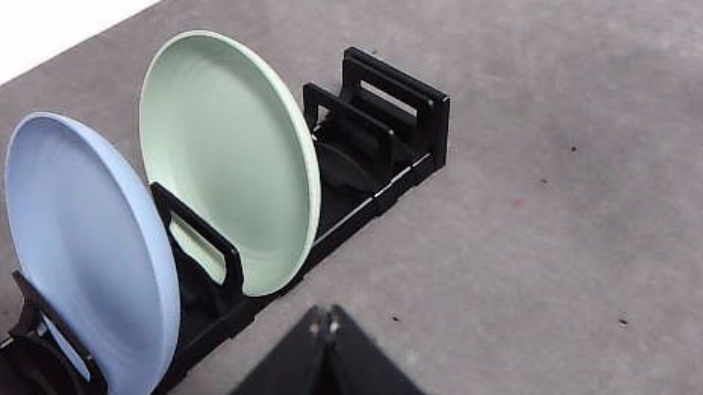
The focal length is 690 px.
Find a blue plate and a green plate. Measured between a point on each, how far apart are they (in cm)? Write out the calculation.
Blue plate: pixel (90, 255), depth ≈ 50.8 cm
Green plate: pixel (231, 161), depth ≈ 53.0 cm
Gap in the image plane ≈ 12.3 cm
Depth gap = 53.0 − 50.8 = 2.2 cm
Straight-line distance = √(gap in the image plane² + depth gap²) = √(12.3² + 2.2²) = 12.5 cm
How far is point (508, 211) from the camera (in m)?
0.580
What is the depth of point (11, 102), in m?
0.731
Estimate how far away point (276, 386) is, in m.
0.096
